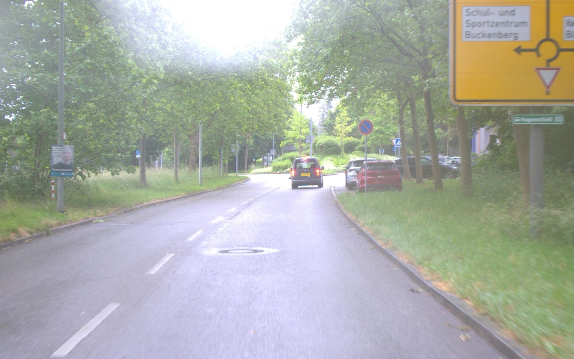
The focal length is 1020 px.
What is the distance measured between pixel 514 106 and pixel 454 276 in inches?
173

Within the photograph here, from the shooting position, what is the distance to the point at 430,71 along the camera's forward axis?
1522cm

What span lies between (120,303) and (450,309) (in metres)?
3.49

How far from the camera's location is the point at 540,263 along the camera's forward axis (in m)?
12.3

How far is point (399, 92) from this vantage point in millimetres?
15387

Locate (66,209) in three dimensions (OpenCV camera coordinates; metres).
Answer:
(-5.78, 0.89, 27.09)

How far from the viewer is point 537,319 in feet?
26.7

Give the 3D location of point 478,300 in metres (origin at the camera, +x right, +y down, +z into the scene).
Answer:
(1.91, 1.22, 10.09)

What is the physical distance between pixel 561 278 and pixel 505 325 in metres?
2.43

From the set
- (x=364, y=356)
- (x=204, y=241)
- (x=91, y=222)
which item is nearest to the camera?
(x=364, y=356)

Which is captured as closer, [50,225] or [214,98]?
[50,225]

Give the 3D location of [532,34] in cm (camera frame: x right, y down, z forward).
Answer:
(363, -205, 1500)

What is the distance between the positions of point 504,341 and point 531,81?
24.4 ft

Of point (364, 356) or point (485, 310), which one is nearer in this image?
point (364, 356)

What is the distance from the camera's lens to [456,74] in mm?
15147

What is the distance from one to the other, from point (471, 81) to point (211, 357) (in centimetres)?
840

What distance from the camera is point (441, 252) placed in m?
14.9

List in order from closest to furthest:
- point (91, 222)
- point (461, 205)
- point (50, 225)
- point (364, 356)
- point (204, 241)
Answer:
point (364, 356) → point (204, 241) → point (50, 225) → point (461, 205) → point (91, 222)

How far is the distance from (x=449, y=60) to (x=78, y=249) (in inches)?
289

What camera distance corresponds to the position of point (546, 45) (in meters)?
15.0

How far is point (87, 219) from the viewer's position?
1046 inches

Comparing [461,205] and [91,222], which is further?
[91,222]

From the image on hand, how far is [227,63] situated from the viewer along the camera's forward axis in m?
51.2
